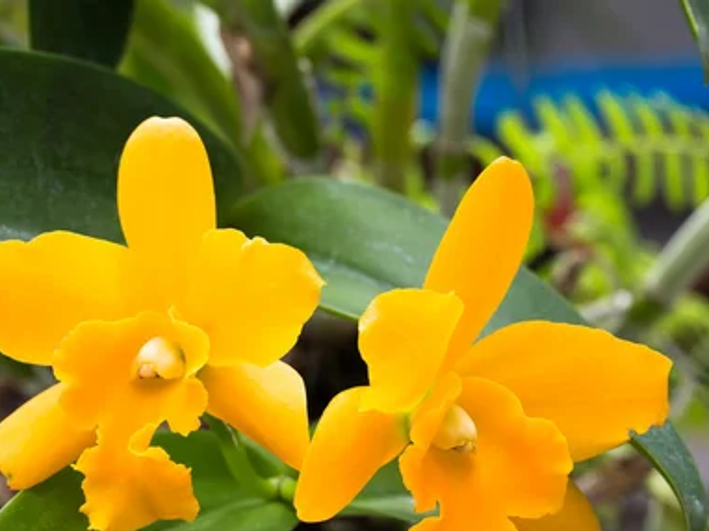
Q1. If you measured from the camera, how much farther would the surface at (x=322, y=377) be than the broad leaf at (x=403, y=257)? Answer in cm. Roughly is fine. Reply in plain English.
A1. The camera's distance to the surface at (x=322, y=377) is greater than its distance to the broad leaf at (x=403, y=257) by 9 centimetres.

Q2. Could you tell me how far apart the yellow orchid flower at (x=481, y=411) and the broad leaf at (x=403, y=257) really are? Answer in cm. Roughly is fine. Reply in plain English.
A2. The broad leaf at (x=403, y=257) lies at a distance from the yellow orchid flower at (x=481, y=411) of about 4 centimetres.

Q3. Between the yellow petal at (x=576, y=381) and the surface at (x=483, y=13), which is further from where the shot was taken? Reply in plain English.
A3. When the surface at (x=483, y=13) and the yellow petal at (x=576, y=381) are compared by camera distance, the farther is the surface at (x=483, y=13).

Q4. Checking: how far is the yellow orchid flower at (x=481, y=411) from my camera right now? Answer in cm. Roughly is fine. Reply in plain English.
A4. The estimated depth of the yellow orchid flower at (x=481, y=411) from the camera is 25 centimetres.

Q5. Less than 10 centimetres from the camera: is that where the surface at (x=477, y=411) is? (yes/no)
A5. no

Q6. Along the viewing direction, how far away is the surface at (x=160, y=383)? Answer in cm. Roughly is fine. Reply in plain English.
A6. The distance from the camera to the surface at (x=160, y=383) comes out to 24 centimetres.

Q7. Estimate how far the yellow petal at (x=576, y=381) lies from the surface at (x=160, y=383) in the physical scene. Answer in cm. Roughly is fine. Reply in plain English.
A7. The direct distance between the surface at (x=160, y=383) and the yellow petal at (x=576, y=381) works out to 7 centimetres.

